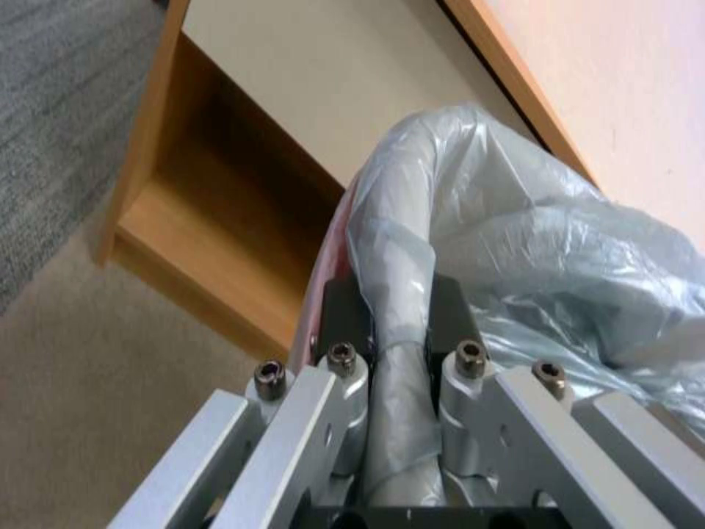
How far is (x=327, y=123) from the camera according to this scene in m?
0.32

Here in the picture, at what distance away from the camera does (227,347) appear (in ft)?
1.67

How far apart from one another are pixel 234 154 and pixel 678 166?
2.721 ft

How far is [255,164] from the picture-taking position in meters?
0.62

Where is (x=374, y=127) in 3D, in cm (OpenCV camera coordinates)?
(1.9, -9.0, 31.6)

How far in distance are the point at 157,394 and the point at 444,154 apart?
0.42 m

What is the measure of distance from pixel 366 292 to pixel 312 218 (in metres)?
0.57

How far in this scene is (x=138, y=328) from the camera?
1.446ft

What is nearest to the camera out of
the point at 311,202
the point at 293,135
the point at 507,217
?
the point at 507,217

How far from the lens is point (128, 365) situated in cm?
41.5

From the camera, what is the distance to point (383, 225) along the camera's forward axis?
0.331ft

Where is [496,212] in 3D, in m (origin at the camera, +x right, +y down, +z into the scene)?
(0.061, -0.016, 0.152)

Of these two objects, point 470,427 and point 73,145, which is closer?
point 470,427

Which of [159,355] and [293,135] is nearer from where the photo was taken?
[293,135]

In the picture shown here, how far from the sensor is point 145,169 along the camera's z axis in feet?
1.35

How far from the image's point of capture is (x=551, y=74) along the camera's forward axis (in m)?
0.62

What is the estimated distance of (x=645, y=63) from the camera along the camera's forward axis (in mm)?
602

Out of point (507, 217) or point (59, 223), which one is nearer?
point (507, 217)

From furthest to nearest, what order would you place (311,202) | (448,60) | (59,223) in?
1. (311,202)
2. (59,223)
3. (448,60)

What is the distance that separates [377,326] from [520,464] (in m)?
0.04

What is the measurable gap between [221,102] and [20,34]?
0.27 meters

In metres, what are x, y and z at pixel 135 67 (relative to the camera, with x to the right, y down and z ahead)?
(-0.384, -0.261, 0.630)

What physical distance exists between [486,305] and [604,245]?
5.3cm
